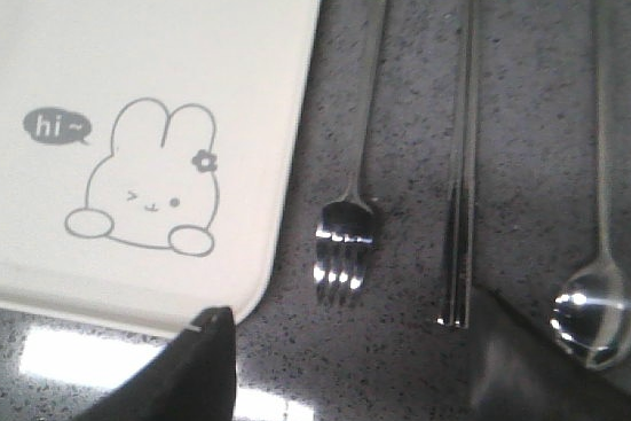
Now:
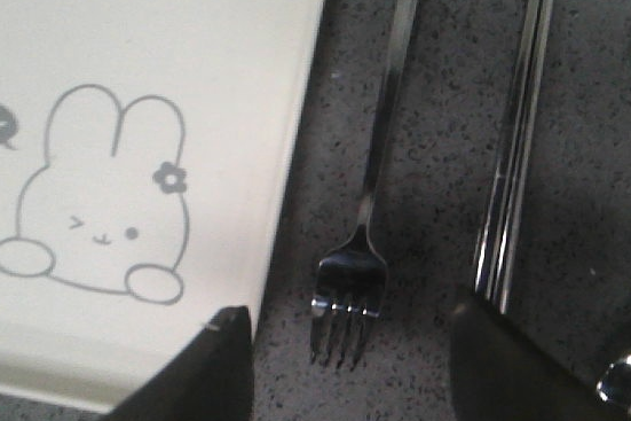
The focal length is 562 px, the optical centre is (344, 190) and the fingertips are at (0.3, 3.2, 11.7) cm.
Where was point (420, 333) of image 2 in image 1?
[406, 277]
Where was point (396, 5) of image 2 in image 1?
[367, 39]
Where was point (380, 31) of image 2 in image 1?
[357, 57]
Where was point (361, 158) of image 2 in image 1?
[349, 144]
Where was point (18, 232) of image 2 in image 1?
[87, 204]
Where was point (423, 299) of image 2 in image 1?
[405, 250]
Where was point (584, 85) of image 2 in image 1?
[511, 88]
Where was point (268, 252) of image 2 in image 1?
[279, 217]
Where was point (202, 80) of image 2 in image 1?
[228, 93]
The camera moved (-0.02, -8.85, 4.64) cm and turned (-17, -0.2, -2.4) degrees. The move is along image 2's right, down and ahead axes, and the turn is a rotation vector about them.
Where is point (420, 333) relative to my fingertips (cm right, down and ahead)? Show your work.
Same point in image 1: (406, 277)
Lens distortion: small
Corrected for the turn = (406, 277) rotated by (17, 0.2, 2.4) degrees = (408, 112)
Disparity in y = 112 - 333 = -221 px
Pixels from centre = 112 - 190 = -78 px
Depth = (focal length * move down - pixels from centre * move ahead) / disparity = (562 * (-8.85) - (-78) * 4.64) / (-221) = (-4973.7 - (-361.92)) / (-221) = -4611.78 / (-221) = 20.9 cm
Right of the camera = (x - centre x) * depth / focal length = (420 - 344) * 20.9 / 562 = 2.8 cm
Down from the camera = (y - centre y) * depth / focal length = (333 - 190) * 20.9 / 562 = 5.3 cm
From the fingertips = (right, down, depth) - fingertips = (2.8, 5.3, 20.9) - (0.3, 3.2, 11.7) = (2.5, 2.1, 9.2) cm
Between the fingers? no
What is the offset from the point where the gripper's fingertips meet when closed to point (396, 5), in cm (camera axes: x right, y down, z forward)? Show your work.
Same point in image 1: (367, 39)
Lens distortion: small
Corrected for the turn = (367, 39) rotated by (17, 0.2, 2.4) degrees = (383, -160)
Disparity in y = -160 - 5 = -165 px
Pixels from centre = -160 - 190 = -350 px
Depth = (focal length * move down - pixels from centre * move ahead) / disparity = (562 * (-8.85) - (-350) * 4.64) / (-165) = (-4973.7 - (-1624)) / (-165) = -3349.7 / (-165) = 20.3 cm
Right of the camera = (x - centre x) * depth / focal length = (396 - 344) * 20.3 / 562 = 1.9 cm
Down from the camera = (y - centre y) * depth / focal length = (5 - 190) * 20.3 / 562 = -6.7 cm
From the fingertips = (right, down, depth) - fingertips = (1.9, -6.7, 20.3) - (0.3, 3.2, 11.7) = (1.6, -9.9, 8.6) cm
Between the fingers? no
